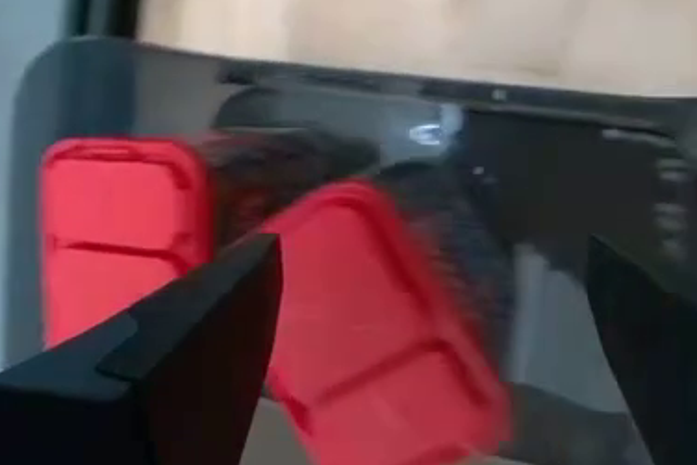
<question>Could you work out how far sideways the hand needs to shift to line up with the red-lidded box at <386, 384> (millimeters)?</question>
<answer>10 to the left</answer>
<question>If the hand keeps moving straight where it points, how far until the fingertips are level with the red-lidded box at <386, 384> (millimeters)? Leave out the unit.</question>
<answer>6</answer>
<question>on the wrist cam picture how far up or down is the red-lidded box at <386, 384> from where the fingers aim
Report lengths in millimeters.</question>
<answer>33 down</answer>
